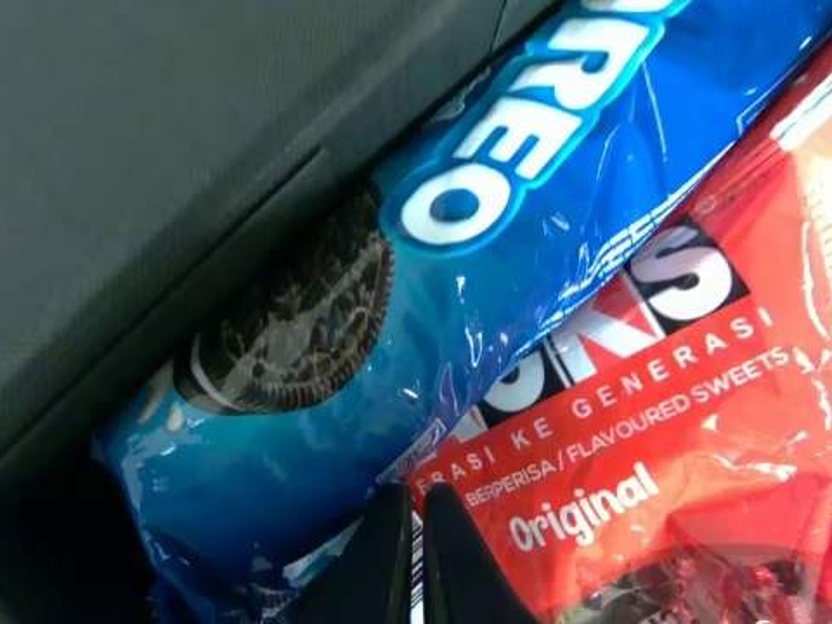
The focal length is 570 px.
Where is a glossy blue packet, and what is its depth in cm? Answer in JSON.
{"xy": [314, 390], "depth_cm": 7.8}
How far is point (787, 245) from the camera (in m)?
0.093
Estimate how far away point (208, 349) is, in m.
0.082
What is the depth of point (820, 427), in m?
0.089
